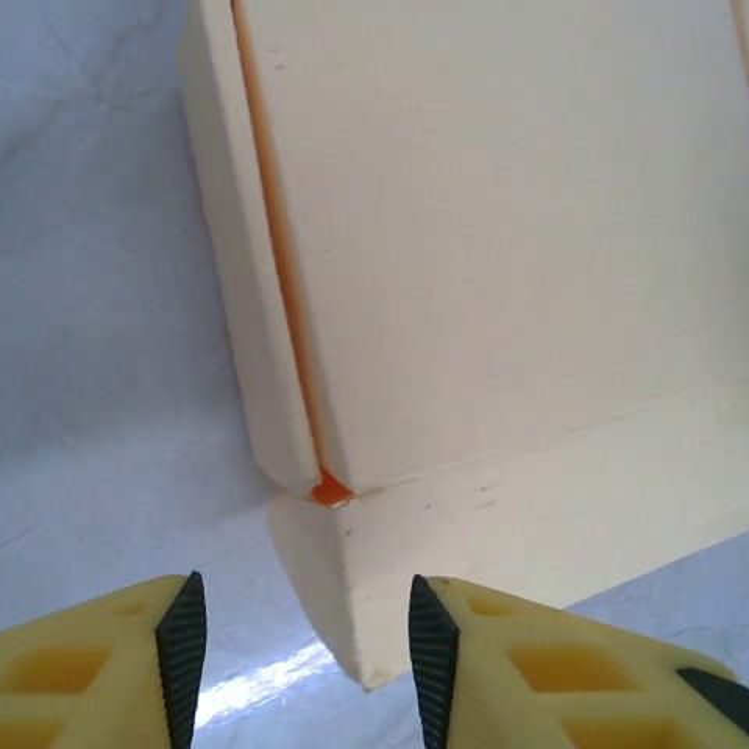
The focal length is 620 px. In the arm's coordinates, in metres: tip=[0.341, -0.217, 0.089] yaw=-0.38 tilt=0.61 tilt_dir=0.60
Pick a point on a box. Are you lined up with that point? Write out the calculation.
Box: at (521, 351)
Where the gripper would land if lowered vertically: (207, 524)
Error right in the image ~ 0.057 m
Error up in the image ~ 0.042 m
Image right, in the arm's axes = (cos(yaw), sin(yaw)) = (cos(-0.38), sin(-0.38)) = (0.929, -0.371)
Image up, in the arm's axes = (-sin(yaw), cos(yaw)) = (0.371, 0.929)
Move = error right * image right + error up * image up = 0.057 * (0.929, -0.371) + 0.042 * (0.371, 0.929) = (0.069, 0.018) m
Target = tip + move = (0.341, -0.217) + (0.069, 0.018) = (0.410, -0.199) m
Length of the move = sqrt(0.069**2 + 0.018**2) = 0.071 m
Lined up (within 0.02 m)? 0.071 >= 0.02, so no
